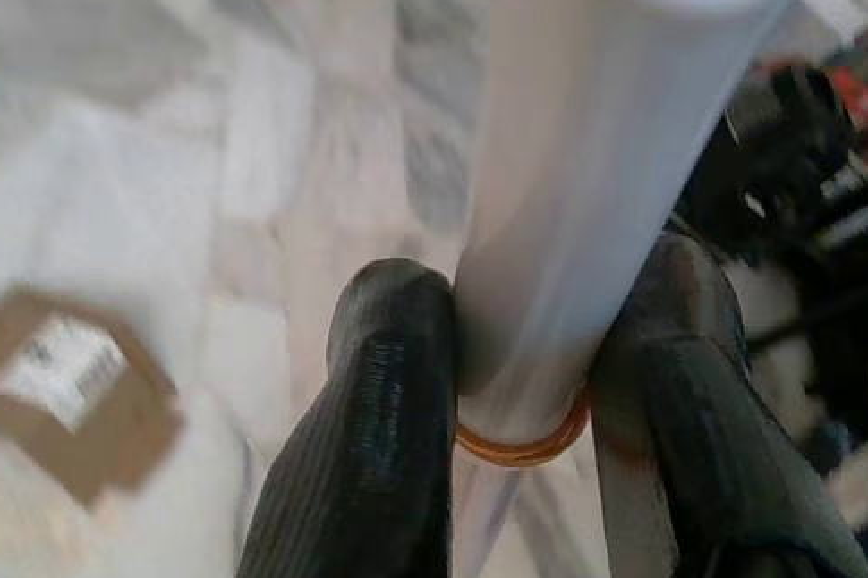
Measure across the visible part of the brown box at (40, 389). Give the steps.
Real size ≈ 15.5 cm
Opposite edges: (10, 440), (90, 306)
Apparent size = √((90 − 10)² + (440 − 306)²) = 156 px
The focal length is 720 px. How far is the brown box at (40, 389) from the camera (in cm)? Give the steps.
Distance = focal length × real size / apparent size = 720 × 15.5 / 156 = 71.5 cm
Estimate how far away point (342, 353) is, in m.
0.07
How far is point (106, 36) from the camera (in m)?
0.91
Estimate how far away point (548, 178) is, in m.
0.07
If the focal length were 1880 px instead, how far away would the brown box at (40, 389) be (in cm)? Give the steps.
Distance = focal length × real size / apparent size = 1880 × 15.5 / 156 = 186.8 cm
